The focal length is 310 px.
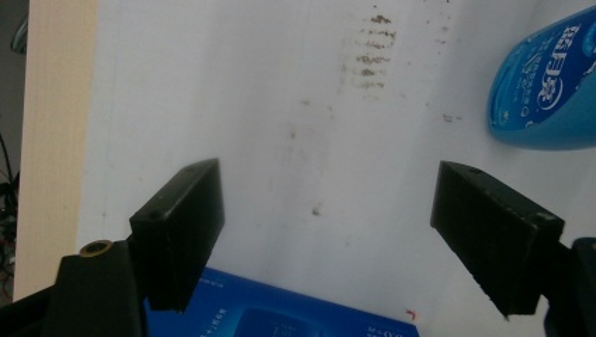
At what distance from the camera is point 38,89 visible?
13.01 inches

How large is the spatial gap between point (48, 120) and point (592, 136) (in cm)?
46.6

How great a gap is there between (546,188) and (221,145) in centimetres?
29.2

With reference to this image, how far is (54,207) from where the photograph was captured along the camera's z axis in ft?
1.13

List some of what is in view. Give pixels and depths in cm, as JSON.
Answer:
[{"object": "blue bottle", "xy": [546, 84], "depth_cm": 18.9}]

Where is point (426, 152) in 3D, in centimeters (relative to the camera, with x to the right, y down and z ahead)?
(11.5, -1.4, 26.9)

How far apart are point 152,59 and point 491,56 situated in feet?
0.99

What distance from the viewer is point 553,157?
257mm

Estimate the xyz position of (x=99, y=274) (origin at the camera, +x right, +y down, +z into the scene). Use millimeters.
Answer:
(-39, 21, 60)

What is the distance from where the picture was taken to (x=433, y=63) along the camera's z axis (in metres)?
0.26

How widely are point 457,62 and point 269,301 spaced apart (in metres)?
0.27

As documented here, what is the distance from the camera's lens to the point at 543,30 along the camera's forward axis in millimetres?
216

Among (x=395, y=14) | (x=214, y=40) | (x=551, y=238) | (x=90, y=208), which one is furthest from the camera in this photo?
(x=90, y=208)

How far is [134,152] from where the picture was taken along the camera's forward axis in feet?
0.99

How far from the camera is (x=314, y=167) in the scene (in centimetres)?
28.3

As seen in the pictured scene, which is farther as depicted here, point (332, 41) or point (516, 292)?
point (332, 41)

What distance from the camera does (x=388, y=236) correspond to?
28.2cm

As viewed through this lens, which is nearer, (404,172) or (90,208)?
(404,172)
